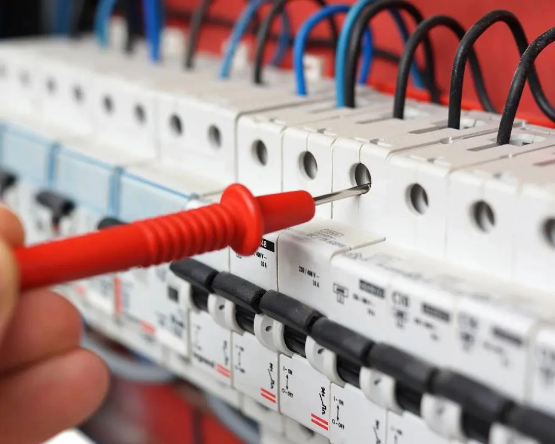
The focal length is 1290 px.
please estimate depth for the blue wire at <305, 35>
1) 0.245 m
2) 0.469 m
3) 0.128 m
2
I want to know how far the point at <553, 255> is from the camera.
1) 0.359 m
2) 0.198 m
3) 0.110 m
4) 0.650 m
1
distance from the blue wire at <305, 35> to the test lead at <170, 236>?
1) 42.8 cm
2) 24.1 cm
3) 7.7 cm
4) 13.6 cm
4
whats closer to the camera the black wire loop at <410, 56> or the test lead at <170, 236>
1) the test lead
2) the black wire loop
1
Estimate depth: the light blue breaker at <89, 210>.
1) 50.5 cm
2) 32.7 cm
1
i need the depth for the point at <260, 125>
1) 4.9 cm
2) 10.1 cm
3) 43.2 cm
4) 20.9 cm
3
